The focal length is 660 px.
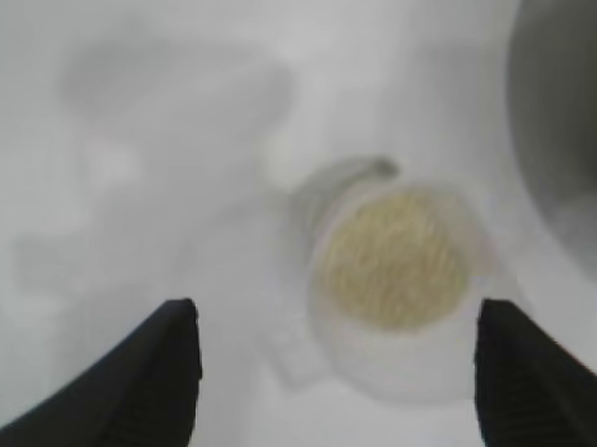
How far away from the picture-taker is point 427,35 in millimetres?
266

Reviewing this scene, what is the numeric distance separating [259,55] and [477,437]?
7.38 inches

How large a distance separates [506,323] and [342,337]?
0.177 meters

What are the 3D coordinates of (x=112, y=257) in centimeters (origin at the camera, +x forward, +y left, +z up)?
(27.5, 7.5, -1.4)

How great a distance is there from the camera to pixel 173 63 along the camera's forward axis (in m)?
0.265

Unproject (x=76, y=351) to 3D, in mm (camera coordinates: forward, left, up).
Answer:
(280, 90, -52)

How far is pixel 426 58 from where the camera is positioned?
267 millimetres

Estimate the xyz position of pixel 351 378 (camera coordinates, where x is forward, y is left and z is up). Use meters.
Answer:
(0.285, -0.023, -0.066)

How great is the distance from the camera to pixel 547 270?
280mm

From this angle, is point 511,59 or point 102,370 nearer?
point 102,370

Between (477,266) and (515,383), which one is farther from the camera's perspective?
(477,266)

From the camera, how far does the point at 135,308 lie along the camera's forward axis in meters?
0.278

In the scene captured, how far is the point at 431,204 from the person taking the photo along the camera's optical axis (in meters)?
0.274

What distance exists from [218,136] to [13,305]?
106mm

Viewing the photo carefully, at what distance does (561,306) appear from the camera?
283 millimetres

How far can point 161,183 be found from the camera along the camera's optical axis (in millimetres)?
271

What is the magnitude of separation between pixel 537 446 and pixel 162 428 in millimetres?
55

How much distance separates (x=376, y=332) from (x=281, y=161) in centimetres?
8.3

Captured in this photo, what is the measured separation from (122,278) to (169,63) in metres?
0.089

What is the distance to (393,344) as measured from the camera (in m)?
0.283
